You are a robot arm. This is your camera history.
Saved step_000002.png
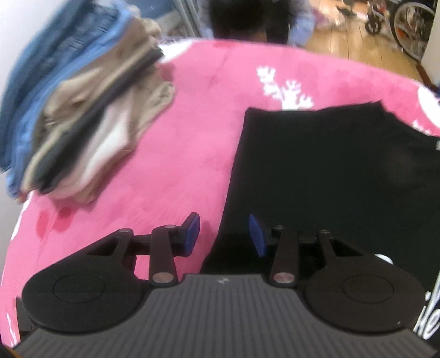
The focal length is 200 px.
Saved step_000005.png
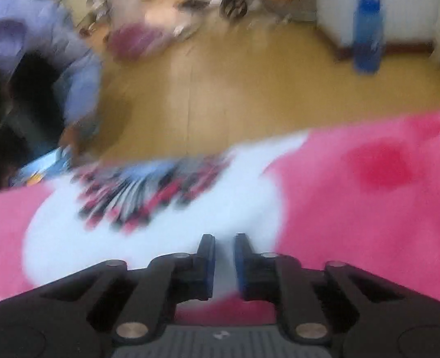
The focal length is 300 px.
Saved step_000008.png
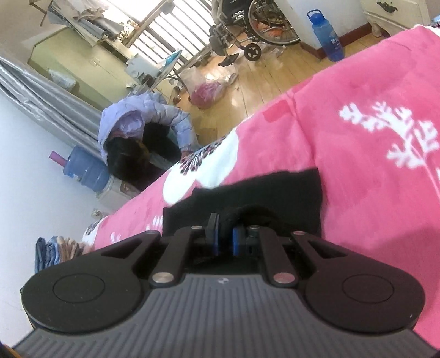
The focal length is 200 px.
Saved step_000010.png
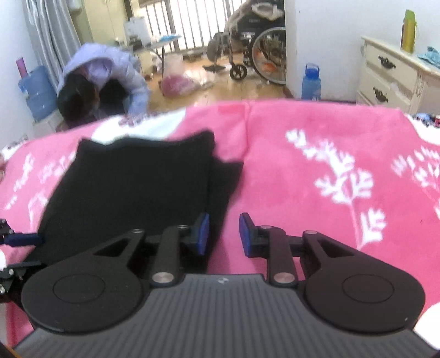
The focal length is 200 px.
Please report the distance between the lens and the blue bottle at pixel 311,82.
Around 100.1 centimetres
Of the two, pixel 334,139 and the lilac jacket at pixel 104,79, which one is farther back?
The lilac jacket at pixel 104,79
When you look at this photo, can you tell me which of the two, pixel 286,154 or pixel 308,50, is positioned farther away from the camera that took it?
Pixel 308,50
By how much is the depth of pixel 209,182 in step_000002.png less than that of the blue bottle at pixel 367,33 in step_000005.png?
67.0 centimetres
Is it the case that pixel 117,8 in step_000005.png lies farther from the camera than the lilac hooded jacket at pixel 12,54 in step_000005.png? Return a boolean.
True
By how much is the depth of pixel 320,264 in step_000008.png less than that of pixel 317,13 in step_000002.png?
99.9 centimetres
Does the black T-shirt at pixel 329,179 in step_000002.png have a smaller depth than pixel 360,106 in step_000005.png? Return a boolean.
True
